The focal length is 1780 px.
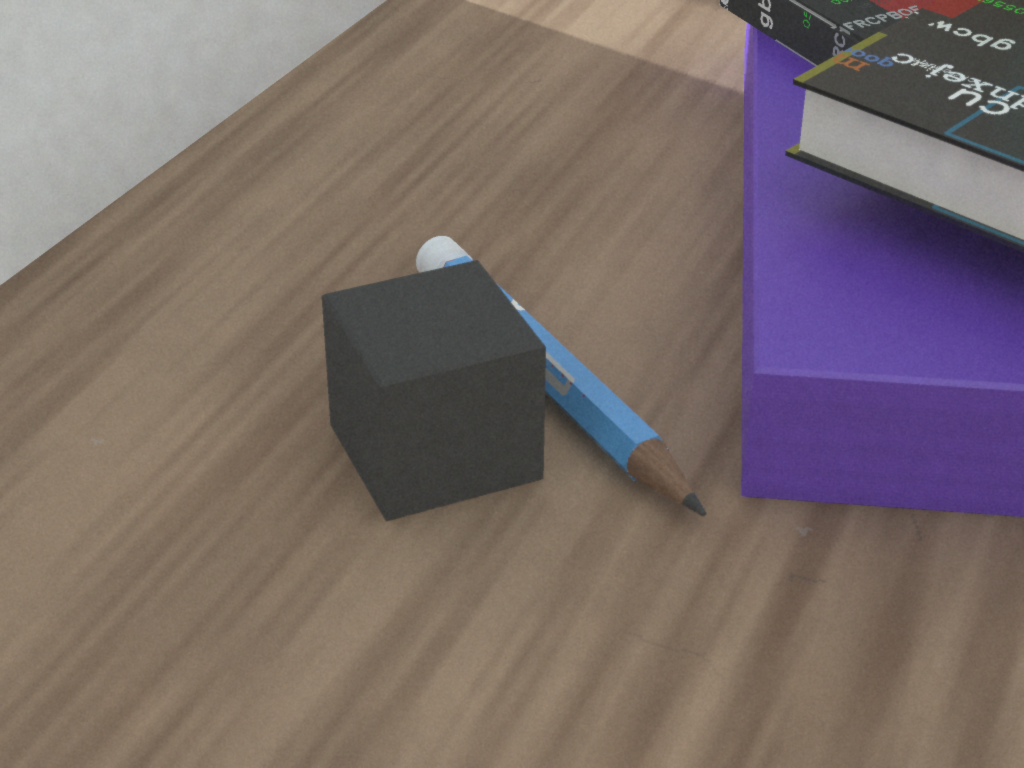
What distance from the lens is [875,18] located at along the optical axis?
1.191ft

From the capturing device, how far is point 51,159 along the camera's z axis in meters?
0.35

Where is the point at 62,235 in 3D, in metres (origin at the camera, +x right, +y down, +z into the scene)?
(-0.092, -0.030, 0.364)

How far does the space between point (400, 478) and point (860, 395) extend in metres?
0.07

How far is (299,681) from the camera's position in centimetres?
26.3

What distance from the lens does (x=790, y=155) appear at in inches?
12.40

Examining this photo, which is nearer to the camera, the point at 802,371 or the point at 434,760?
the point at 434,760

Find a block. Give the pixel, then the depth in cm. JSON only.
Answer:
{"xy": [435, 388], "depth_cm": 28.1}

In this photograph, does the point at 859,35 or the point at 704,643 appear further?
the point at 859,35

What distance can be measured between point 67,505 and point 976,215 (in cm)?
15.8

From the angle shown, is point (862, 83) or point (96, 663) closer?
point (96, 663)

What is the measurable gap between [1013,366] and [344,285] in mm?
132

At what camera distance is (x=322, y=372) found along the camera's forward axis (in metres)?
0.33

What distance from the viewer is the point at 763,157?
338 millimetres

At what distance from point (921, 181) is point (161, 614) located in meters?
0.14

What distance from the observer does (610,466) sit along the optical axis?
1.000 feet

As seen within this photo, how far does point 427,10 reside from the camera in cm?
45.6

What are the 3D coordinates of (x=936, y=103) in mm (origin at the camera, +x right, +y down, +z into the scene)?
(71, -47, 300)
